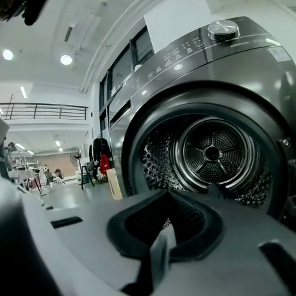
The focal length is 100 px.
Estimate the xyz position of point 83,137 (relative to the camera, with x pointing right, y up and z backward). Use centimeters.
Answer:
(-327.3, 49.1, -458.3)

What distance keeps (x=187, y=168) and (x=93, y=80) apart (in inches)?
222.08

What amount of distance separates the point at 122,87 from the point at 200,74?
0.29 m

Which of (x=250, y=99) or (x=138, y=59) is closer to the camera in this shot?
(x=250, y=99)

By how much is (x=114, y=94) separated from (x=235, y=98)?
3245 millimetres

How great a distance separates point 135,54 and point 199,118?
3.30m

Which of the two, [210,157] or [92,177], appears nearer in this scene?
[210,157]

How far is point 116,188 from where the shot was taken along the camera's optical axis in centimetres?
119.7

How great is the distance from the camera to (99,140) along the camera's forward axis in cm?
299.2

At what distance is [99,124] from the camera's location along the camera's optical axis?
3.91 meters

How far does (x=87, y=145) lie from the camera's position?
440.9 cm

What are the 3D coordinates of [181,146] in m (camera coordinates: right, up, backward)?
(0.244, 0.006, -0.674)

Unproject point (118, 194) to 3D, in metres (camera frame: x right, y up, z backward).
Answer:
(-0.394, -0.599, -1.186)

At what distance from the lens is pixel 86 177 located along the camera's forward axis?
3.17 meters

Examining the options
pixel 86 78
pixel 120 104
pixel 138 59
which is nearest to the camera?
pixel 120 104

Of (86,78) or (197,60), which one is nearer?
(197,60)

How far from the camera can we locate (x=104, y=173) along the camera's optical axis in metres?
2.70

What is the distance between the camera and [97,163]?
2891 mm

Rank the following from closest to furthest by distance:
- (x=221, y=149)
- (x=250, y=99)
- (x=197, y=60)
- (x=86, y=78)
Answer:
(x=250, y=99), (x=197, y=60), (x=221, y=149), (x=86, y=78)

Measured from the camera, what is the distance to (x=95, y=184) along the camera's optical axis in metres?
2.71

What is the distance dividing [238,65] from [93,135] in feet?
14.37

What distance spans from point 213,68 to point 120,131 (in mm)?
306

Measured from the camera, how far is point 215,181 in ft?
1.73
